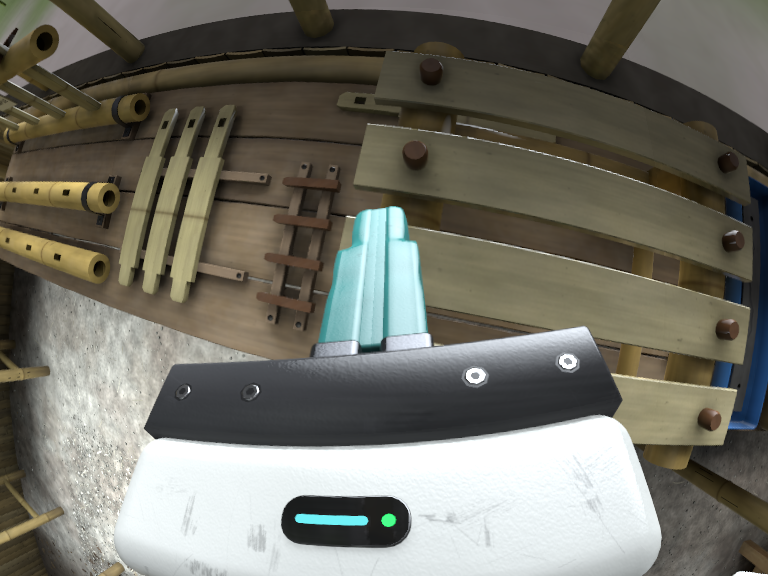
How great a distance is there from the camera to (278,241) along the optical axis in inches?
15.90

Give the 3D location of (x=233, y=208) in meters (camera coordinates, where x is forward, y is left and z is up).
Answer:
(0.415, 0.189, 0.100)

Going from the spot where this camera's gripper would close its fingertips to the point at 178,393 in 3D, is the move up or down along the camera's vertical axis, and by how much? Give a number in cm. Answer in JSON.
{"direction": "down", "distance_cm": 4.5}

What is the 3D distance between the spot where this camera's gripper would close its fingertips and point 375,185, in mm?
70

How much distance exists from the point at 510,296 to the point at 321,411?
0.525 ft

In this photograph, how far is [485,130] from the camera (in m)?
0.296

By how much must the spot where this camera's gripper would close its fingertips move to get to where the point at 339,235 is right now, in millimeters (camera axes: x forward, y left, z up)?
(243, 50, 37)

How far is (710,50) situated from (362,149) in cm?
224.9

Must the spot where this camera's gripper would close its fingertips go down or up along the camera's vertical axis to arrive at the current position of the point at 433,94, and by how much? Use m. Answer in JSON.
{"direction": "up", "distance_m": 0.104}

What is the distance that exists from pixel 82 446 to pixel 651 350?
2.264 metres

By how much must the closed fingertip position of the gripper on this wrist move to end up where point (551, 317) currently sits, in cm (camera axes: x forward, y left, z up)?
(4.0, -9.7, -3.9)

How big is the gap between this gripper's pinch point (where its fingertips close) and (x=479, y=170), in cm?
9.0

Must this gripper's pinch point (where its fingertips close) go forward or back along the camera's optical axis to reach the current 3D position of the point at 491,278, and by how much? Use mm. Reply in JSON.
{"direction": "forward", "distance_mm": 46}

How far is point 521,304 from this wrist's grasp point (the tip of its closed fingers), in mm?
95

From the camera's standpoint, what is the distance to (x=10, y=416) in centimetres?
139.4

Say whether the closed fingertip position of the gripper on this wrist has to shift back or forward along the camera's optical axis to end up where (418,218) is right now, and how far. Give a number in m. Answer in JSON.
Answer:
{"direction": "forward", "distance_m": 0.063}

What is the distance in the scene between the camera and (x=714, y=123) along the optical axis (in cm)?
33.4

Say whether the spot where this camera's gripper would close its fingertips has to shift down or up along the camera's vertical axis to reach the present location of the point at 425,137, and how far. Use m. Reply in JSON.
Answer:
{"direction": "up", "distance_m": 0.071}

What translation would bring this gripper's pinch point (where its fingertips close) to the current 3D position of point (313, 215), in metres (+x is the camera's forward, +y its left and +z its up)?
(0.248, 0.081, 0.062)

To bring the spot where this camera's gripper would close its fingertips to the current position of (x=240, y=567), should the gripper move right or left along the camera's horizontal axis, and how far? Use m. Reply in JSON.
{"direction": "left", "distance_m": 0.021}
